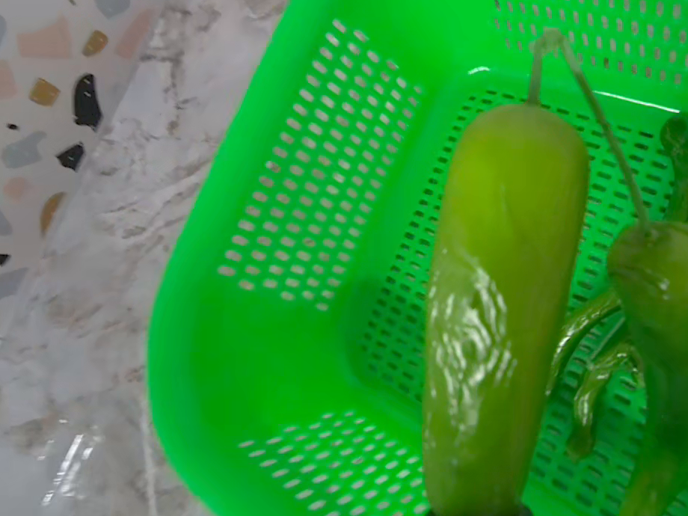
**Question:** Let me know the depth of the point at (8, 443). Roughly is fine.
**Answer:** 48 centimetres

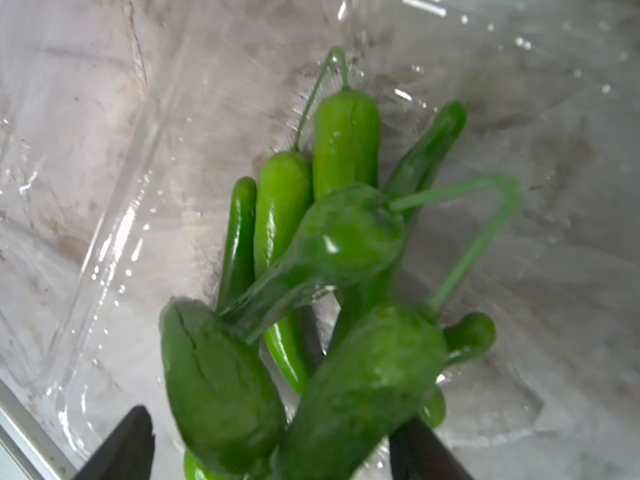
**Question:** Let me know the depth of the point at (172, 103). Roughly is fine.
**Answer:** 16 centimetres

